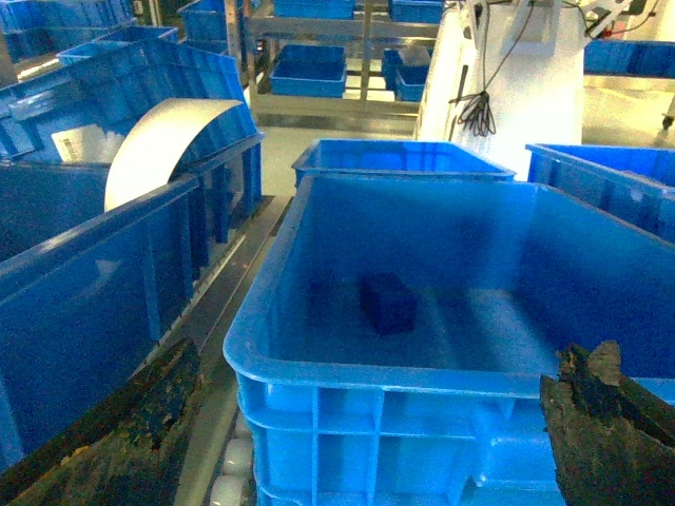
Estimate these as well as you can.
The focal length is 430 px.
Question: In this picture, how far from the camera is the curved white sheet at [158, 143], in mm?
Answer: Somewhere near 495 mm.

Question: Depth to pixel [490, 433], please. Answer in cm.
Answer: Its depth is about 16.8 cm.

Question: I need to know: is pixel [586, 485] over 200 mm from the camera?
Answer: no

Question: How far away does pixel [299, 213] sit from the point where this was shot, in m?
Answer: Somewhere near 0.389 m.

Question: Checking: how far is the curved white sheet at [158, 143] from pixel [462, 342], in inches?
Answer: That's roughly 16.6 in.

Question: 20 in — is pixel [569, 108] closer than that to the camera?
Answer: no

